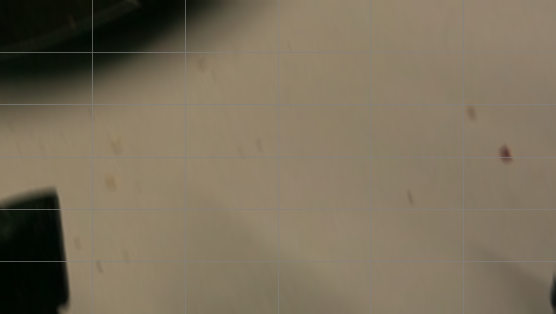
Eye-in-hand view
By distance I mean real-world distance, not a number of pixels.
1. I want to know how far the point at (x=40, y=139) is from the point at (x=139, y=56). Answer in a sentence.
The estimated distance from the point at (x=139, y=56) to the point at (x=40, y=139) is 4.4 cm.
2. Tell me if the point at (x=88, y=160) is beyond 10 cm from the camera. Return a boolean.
True
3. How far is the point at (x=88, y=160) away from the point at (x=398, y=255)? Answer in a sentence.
Going straight from the point at (x=88, y=160) to the point at (x=398, y=255) covers 9.5 cm.
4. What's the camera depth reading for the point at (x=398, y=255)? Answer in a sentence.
The range from the camera to the point at (x=398, y=255) is 11.7 cm.
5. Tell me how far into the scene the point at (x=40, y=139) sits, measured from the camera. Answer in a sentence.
The distance between the lens and the point at (x=40, y=139) is 16.0 cm.
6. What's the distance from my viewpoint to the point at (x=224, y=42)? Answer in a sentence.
The distance from the camera to the point at (x=224, y=42) is 17.1 cm.
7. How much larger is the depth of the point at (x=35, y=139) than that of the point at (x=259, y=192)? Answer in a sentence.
The point at (x=35, y=139) sits deeper in the scene than the point at (x=259, y=192), by 2.7 cm.
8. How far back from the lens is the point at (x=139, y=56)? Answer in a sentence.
The camera sees the point at (x=139, y=56) at a depth of 17.5 cm.
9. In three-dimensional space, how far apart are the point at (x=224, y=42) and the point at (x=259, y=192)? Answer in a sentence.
The real-world distance between the point at (x=224, y=42) and the point at (x=259, y=192) is approximately 6.3 cm.
